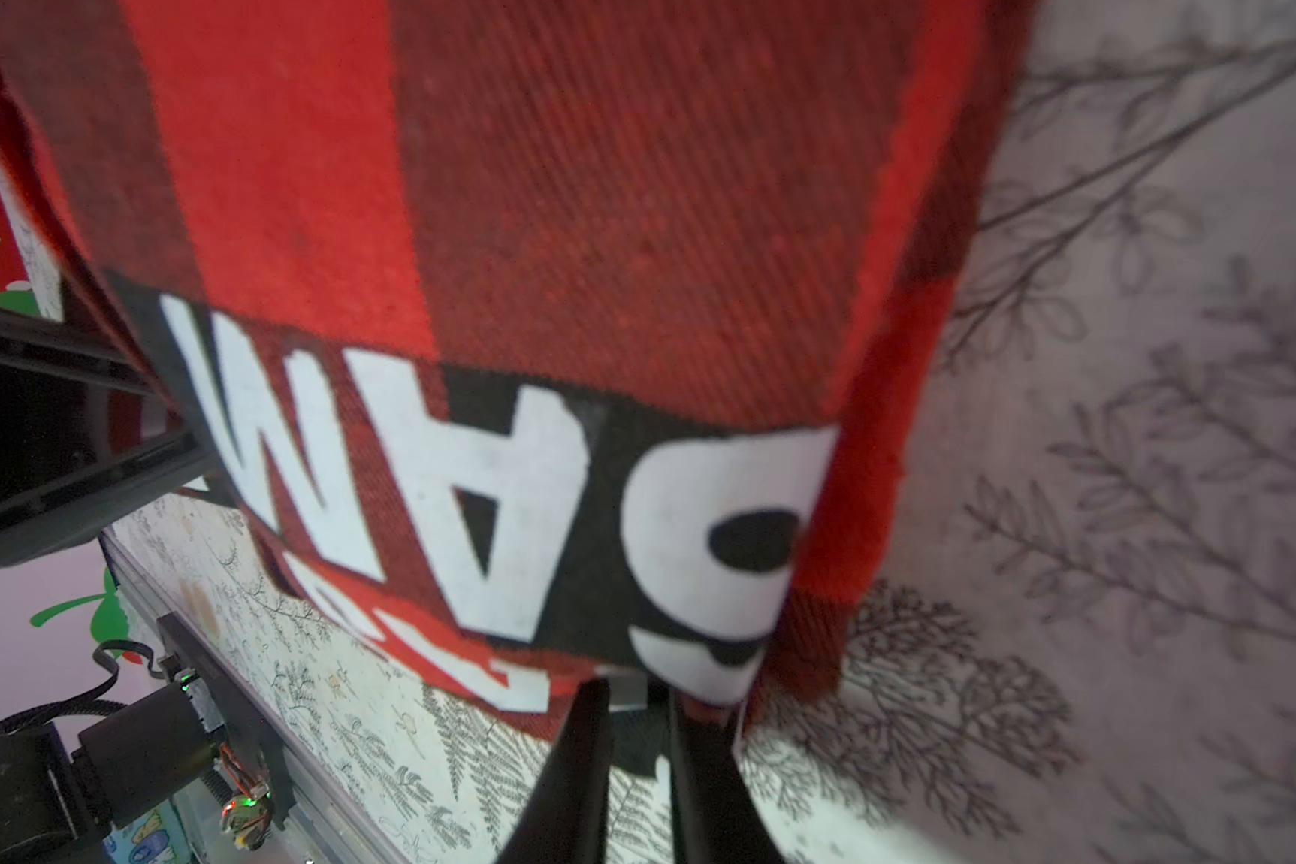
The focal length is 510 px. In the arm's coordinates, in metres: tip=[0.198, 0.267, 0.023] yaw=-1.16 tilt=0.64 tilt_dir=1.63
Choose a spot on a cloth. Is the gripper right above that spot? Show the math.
Cloth: at (435, 371)
Going straight down, the gripper lands at: (635, 698)
Offset right in the picture ≈ -0.010 m
Offset up in the picture ≈ 0.061 m
Picture right, in the arm's axes = (cos(yaw), sin(yaw)) = (cos(-1.16), sin(-1.16)) = (0.399, -0.917)
Picture up, in the arm's axes = (-sin(yaw), cos(yaw)) = (0.917, 0.399)
Move = offset right * picture right + offset up * picture up = -0.010 * (0.399, -0.917) + 0.061 * (0.917, 0.399) = (0.052, 0.034) m
New position = tip + move = (0.198, 0.267) + (0.052, 0.034) = (0.250, 0.301) m
Length of the move = sqrt(0.052^2 + 0.034^2) = 0.062 m
Lined up (within 0.02 m)? 0.062 >= 0.02, so no
